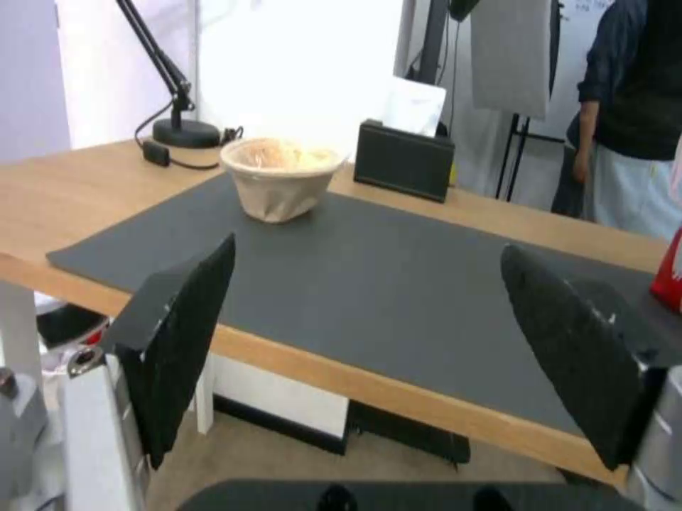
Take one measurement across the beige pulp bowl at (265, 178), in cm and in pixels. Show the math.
Physical size ≈ 14.1 cm
Endpoints: (228, 170), (324, 191)
Size in the image = √((324 - 228)² + (191 - 170)²) = 98 px
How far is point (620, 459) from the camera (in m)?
0.082
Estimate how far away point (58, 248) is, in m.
0.361
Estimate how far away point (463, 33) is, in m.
2.688
